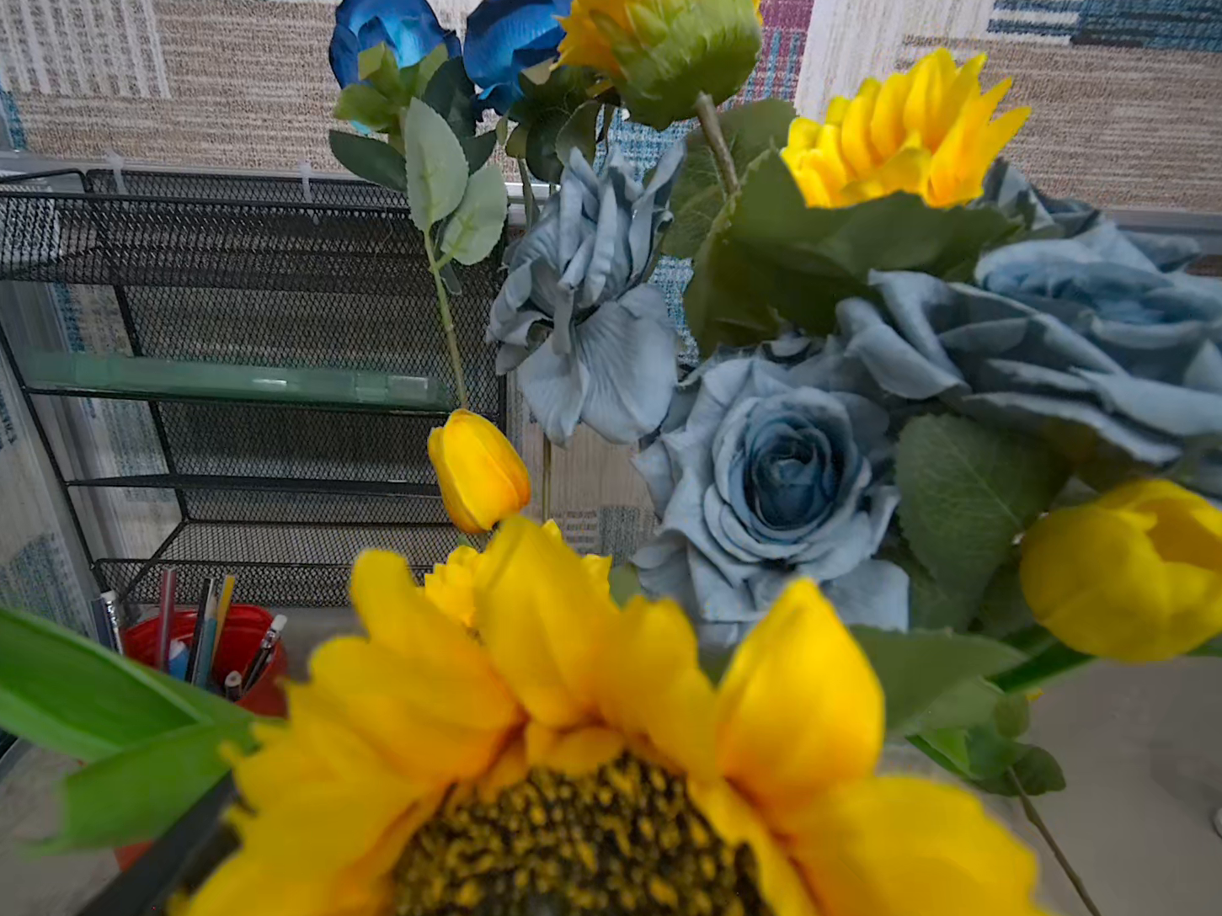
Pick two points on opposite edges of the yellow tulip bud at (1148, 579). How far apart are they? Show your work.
True size ≈ 3.3 cm
Edges: (1115, 490), (1176, 655)
Size in the image = √((1176 − 1115)² + (655 − 490)²) = 176 px
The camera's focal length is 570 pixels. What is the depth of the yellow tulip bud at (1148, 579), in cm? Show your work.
Distance = focal length × true size / size in the image = 570 × 3.3 / 176 = 10.7 cm
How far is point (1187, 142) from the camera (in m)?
0.478
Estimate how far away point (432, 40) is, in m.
0.262
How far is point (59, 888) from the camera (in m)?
0.356
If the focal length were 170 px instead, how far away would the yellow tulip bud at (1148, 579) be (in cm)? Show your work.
Distance = focal length × true size / size in the image = 170 × 3.3 / 176 = 3.2 cm
